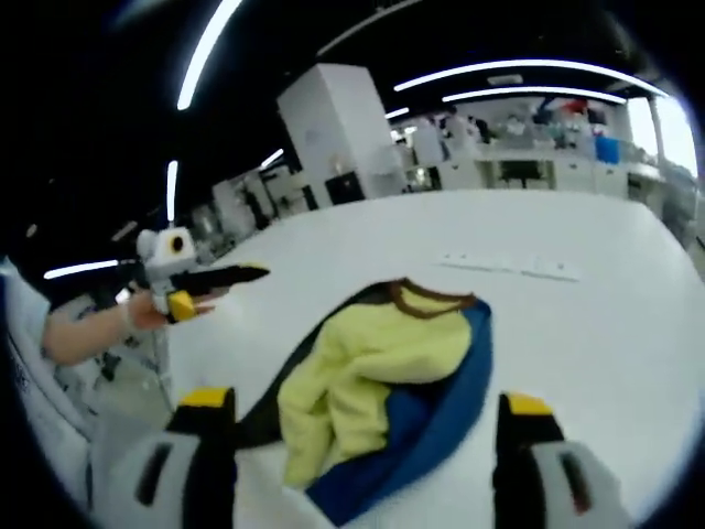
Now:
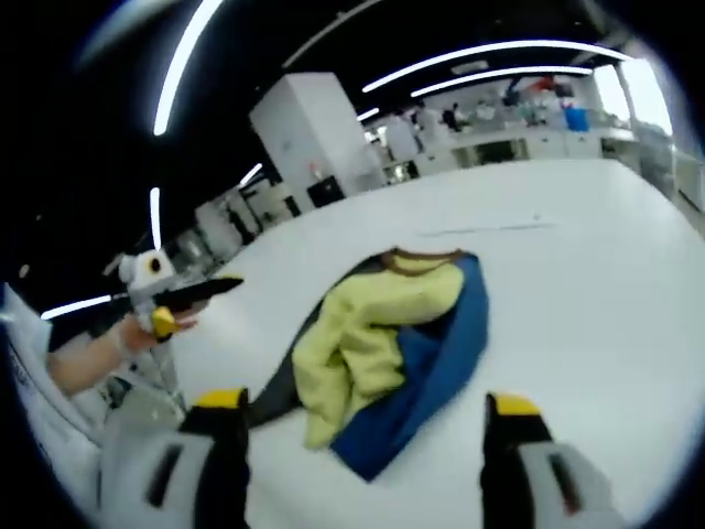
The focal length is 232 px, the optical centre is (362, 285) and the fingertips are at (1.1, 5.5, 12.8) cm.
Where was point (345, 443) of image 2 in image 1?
[320, 492]
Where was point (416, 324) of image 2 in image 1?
[412, 384]
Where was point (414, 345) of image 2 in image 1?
[403, 412]
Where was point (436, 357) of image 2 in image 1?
[425, 426]
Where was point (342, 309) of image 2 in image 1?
[335, 350]
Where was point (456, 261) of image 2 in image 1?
[466, 310]
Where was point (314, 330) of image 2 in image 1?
[304, 365]
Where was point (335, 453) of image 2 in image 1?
[310, 498]
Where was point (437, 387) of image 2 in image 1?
[419, 458]
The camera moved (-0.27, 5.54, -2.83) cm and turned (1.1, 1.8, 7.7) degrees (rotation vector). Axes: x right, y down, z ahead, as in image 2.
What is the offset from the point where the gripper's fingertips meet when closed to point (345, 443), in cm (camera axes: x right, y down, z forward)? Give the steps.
Match in image 1: (320, 492)
Lens distortion: too large to triangulate
Estimated depth ~ 17.5 cm
Right of the camera ~ -1.6 cm
Down from the camera ~ 14.3 cm
Offset = (right, down, depth) - fingertips = (-1.6, 14.3, 17.5) - (1.1, 5.5, 12.8) = (-2.7, 8.8, 4.7) cm
Between the fingers? no
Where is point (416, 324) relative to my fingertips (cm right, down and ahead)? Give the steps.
Match in image 1: (412, 384)
Lens distortion: too large to triangulate
Estimated depth ~ 25.3 cm
Right of the camera ~ 6.1 cm
Down from the camera ~ 4.3 cm
Offset = (right, down, depth) - fingertips = (6.1, 4.3, 25.3) - (1.1, 5.5, 12.8) = (5.0, -1.2, 12.5) cm
Between the fingers? no
